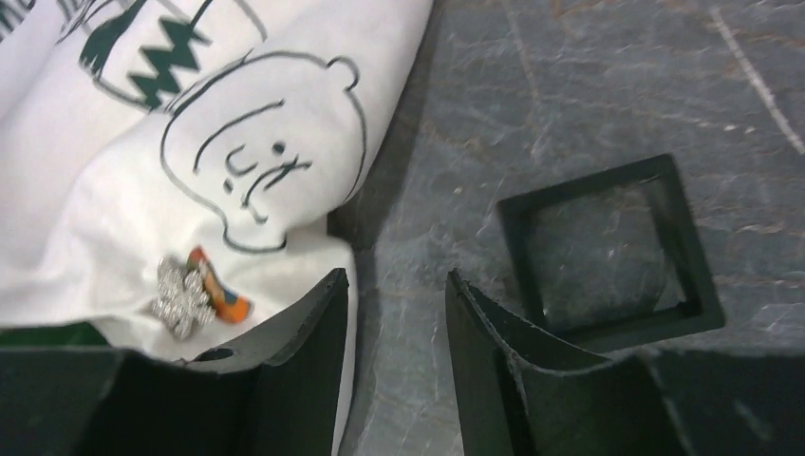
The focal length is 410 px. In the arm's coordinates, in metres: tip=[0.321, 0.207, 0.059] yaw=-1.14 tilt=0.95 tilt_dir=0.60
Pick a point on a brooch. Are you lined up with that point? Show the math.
Brooch: at (195, 294)
Where the gripper would land if it went straight down: (420, 268)
Gap right in the picture ≈ -0.115 m
Gap up in the picture ≈ -0.015 m
Picture right, in the arm's axes = (cos(yaw), sin(yaw)) = (cos(-1.14), sin(-1.14)) = (0.418, -0.909)
Picture up, in the arm's axes = (-sin(yaw), cos(yaw)) = (0.909, 0.418)
Move = gap right × picture right + gap up × picture up = -0.115 × (0.418, -0.909) + (-0.015) × (0.909, 0.418) = (-0.062, 0.098) m
Goal = tip + move = (0.321, 0.207) + (-0.062, 0.098) = (0.259, 0.305) m
Distance to move = √((-0.062)² + 0.098²) = 0.116 m
Lined up (within 0.02 m)? 0.116 ≥ 0.02, so no
